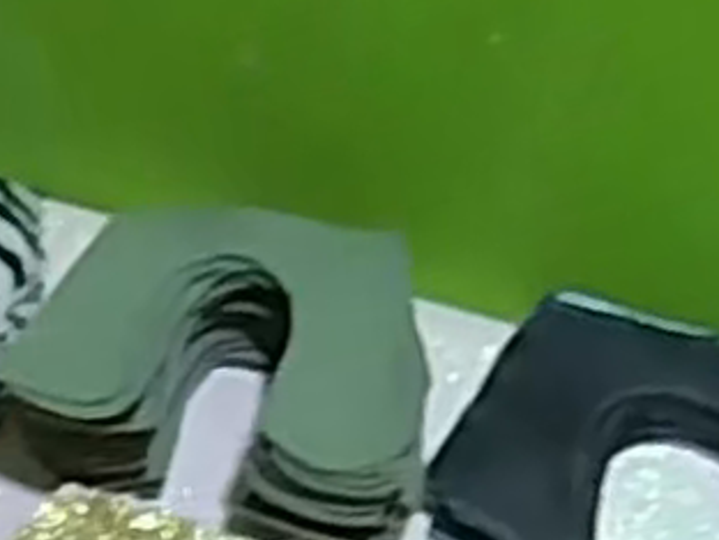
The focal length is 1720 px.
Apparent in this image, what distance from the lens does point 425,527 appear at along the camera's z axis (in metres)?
0.731

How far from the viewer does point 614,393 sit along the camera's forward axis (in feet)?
2.496

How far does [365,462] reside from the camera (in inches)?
26.78

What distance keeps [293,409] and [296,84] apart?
0.166 meters

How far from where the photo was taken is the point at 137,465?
2.336ft

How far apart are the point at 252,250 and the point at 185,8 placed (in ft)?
0.386

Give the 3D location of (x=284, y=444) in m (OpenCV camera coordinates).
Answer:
(-0.030, 0.069, 0.683)

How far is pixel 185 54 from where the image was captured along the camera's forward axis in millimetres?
796

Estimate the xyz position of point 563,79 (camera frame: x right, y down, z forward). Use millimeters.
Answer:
(87, -81, 758)

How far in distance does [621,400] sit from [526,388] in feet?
0.138

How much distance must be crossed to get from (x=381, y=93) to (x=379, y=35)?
32 millimetres

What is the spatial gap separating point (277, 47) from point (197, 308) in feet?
0.404

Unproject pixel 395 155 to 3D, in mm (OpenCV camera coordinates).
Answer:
(16, -52, 806)

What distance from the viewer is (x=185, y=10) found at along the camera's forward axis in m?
0.778

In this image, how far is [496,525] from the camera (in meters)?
0.718

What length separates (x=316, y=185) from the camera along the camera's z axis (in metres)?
0.827

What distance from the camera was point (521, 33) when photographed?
747mm
